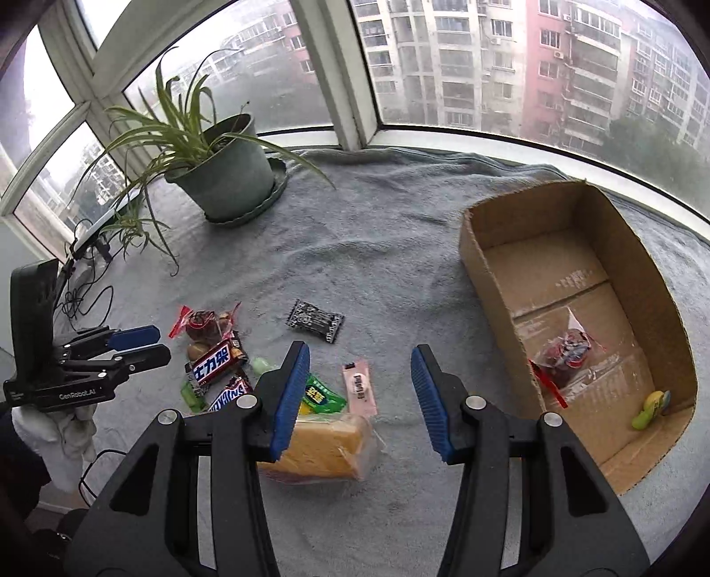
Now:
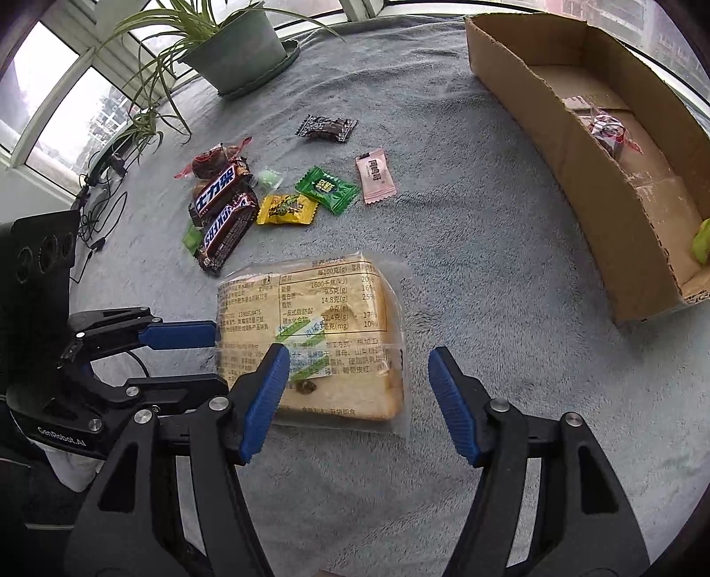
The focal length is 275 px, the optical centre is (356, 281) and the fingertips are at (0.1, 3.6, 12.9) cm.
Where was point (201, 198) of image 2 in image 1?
[198, 368]
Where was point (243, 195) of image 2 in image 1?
[240, 379]
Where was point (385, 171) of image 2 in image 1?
[368, 389]
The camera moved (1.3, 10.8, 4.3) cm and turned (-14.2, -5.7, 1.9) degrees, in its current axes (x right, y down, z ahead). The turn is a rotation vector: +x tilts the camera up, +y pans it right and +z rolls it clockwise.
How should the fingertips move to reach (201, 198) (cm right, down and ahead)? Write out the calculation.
Match in image 1: (198, 368)
Lens distortion: too large to triangulate
Depth ≈ 21.7 cm
Right of the camera ≈ -14.4 cm
Down from the camera ≈ -7.7 cm
From the fingertips = (right, down, depth) - fingertips = (-14.4, -7.7, 21.7) - (0.1, 3.6, 12.9) = (-14.5, -11.3, 8.8) cm
Would closing now pinch that exact spot? no
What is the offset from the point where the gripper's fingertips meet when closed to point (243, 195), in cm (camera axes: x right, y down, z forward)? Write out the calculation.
Match in image 1: (240, 379)
Lens distortion: too large to triangulate
Depth ≈ 20.9 cm
Right of the camera ≈ -9.5 cm
Down from the camera ≈ -7.2 cm
From the fingertips = (right, down, depth) - fingertips = (-9.5, -7.2, 20.9) - (0.1, 3.6, 12.9) = (-9.6, -10.8, 8.0) cm
Would closing now pinch that exact spot? no
